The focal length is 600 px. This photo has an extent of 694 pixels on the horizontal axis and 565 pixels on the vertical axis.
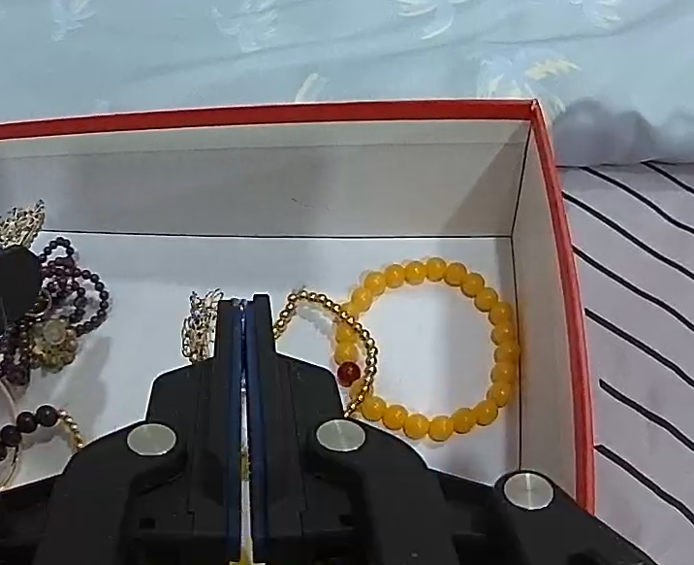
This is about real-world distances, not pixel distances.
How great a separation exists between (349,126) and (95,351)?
0.403ft

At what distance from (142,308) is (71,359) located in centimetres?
3.4

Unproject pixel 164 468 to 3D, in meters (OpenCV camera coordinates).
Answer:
(-0.023, 0.026, 0.076)

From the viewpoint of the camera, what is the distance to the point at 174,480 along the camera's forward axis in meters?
0.077

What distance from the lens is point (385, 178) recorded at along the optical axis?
0.196 meters

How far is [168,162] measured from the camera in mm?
198

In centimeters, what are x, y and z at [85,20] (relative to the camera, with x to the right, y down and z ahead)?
(-13.3, -13.3, 26.7)

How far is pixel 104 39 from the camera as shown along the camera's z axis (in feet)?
0.844

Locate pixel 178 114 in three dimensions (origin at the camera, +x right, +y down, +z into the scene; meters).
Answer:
(-0.053, -0.053, 0.181)

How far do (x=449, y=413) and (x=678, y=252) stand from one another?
10.5 centimetres

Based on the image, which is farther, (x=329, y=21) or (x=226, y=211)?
(x=329, y=21)

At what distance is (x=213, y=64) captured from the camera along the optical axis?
0.237 metres

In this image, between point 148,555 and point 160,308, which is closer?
point 148,555

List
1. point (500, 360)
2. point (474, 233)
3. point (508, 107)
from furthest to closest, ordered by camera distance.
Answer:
point (474, 233) → point (500, 360) → point (508, 107)

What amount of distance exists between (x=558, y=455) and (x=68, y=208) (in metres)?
0.199

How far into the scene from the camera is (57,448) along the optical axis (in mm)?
188

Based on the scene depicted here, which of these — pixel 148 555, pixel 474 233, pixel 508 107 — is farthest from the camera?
pixel 474 233

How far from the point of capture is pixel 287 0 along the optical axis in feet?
0.841

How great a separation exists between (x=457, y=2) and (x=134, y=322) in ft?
0.621

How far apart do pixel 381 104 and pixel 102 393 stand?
137 millimetres

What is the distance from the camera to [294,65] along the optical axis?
23.0cm

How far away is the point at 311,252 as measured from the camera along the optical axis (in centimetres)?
22.3
